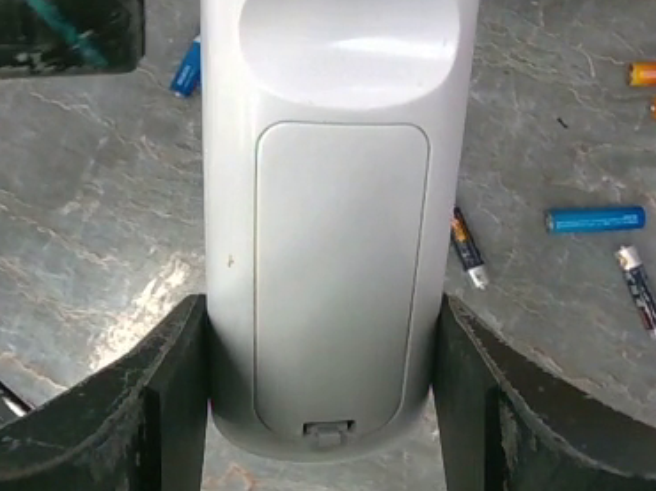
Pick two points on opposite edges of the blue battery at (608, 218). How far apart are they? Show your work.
Actual size ≈ 4.3 cm
Edges: (546, 222), (643, 217)
Size in pixels = √((643 - 546)² + (222 - 217)²) = 97 px
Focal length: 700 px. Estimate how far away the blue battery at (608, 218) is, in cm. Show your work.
Distance = focal length × actual size / size in pixels = 700 × 4.3 / 97 = 31.0 cm
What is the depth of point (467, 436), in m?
0.105
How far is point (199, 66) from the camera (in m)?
0.331
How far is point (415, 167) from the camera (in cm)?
11.2
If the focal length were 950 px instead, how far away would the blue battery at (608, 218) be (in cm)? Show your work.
Distance = focal length × actual size / size in pixels = 950 × 4.3 / 97 = 42.1 cm
